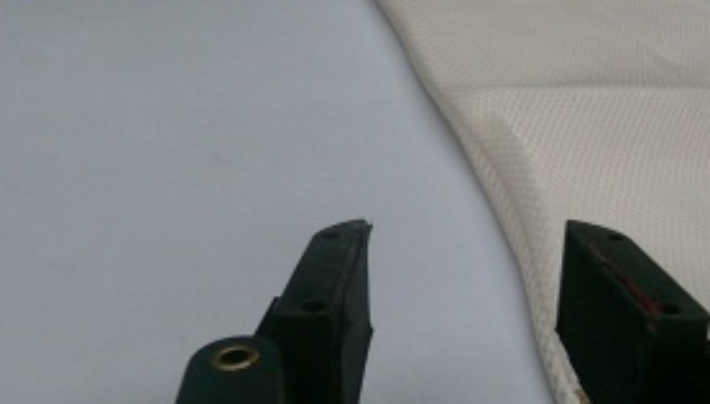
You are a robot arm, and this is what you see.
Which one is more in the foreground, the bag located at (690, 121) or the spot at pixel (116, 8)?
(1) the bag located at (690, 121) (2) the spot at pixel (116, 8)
1
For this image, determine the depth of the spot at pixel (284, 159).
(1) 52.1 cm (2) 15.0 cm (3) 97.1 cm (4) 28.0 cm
4
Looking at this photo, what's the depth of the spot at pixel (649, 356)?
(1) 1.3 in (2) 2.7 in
2
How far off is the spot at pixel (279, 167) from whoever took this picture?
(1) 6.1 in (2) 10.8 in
2
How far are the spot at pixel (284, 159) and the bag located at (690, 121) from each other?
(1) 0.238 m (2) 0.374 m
1
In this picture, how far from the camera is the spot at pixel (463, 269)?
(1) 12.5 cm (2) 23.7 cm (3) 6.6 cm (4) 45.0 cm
2
